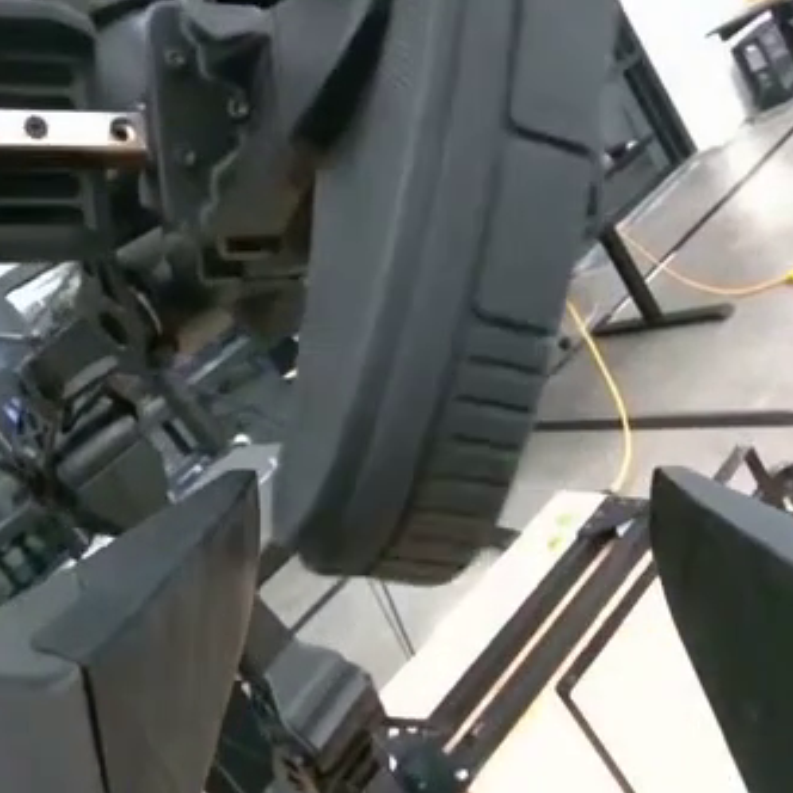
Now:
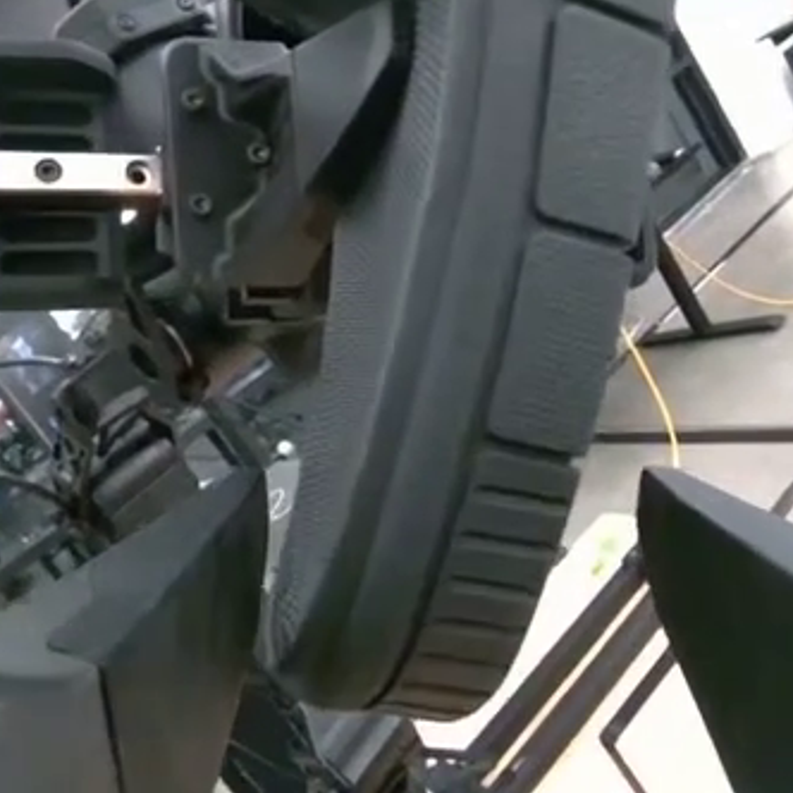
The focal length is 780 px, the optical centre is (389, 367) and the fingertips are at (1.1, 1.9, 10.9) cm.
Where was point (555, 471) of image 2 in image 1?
[533, 344]
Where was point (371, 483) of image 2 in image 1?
[377, 360]
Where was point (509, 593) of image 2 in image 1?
[486, 487]
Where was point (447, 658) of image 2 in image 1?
[432, 538]
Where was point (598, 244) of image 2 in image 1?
[566, 153]
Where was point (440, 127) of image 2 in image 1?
[430, 57]
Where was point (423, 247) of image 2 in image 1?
[416, 160]
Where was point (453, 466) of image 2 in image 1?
[447, 345]
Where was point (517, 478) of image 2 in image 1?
[502, 350]
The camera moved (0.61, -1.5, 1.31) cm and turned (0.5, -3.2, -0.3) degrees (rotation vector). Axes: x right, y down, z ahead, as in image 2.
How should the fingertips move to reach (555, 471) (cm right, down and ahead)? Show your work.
Match in image 1: (533, 344)
Lens distortion: small
Without the rotation = (533, 344) rotated by (-0.5, 3.2, 0.3) degrees = (579, 351)
Parallax in y = 351 - 471 = -120 px
Pixels from centre = 351 - 367 = -16 px
Depth = (focal length * move down - pixels from centre * move ahead) / parallax = (780 * (-1.5) - (-16) * 1.31) / (-120) = (-1170 - (-20.96)) / (-120) = -1149.04 / (-120) = 9.6 cm
Right of the camera = (x - centre x) * depth / focal length = (555 - 389) * 9.6 / 780 = 2.0 cm
Down from the camera = (y - centre y) * depth / focal length = (471 - 367) * 9.6 / 780 = 1.3 cm
From the fingertips = (right, down, depth) - fingertips = (2.0, 1.3, 9.6) - (1.1, 1.9, 10.9) = (0.9, -0.6, -1.3) cm
Is that point where the fingertips would close? yes
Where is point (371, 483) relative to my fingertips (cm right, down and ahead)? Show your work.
Match in image 1: (377, 360)
Lens distortion: small
Without the rotation = (377, 360) rotated by (-0.5, 3.2, 0.3) degrees = (421, 367)
Parallax in y = 367 - 483 = -116 px
Pixels from centre = 367 - 367 = 0 px
Depth = (focal length * move down - pixels from centre * move ahead) / parallax = (780 * (-1.5) - 0 * 1.31) / (-116) = (-1170 - 0) / (-116) = -1170 / (-116) = 10.1 cm
Right of the camera = (x - centre x) * depth / focal length = (371 - 389) * 10.1 / 780 = -0.2 cm
Down from the camera = (y - centre y) * depth / focal length = (483 - 367) * 10.1 / 780 = 1.5 cm
From the fingertips = (right, down, depth) - fingertips = (-0.2, 1.5, 10.1) - (1.1, 1.9, 10.9) = (-1.3, -0.4, -0.8) cm
Is that point where the fingertips would close? yes
